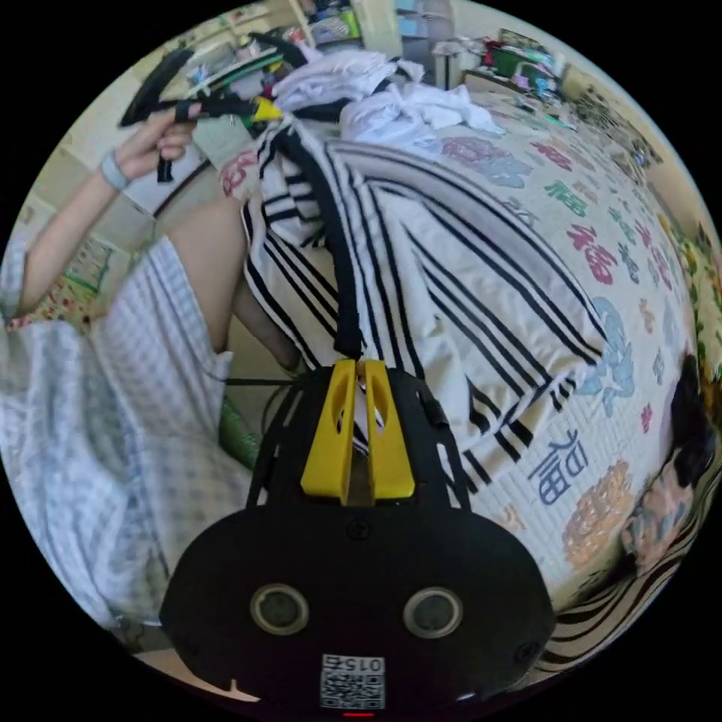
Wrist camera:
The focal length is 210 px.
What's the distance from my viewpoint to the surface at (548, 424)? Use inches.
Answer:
6.5
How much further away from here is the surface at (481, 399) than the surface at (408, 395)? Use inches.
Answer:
3.4
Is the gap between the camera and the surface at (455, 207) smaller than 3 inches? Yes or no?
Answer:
No
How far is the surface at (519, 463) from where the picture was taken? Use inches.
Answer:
6.6
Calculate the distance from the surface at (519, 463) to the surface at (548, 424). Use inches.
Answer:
2.0
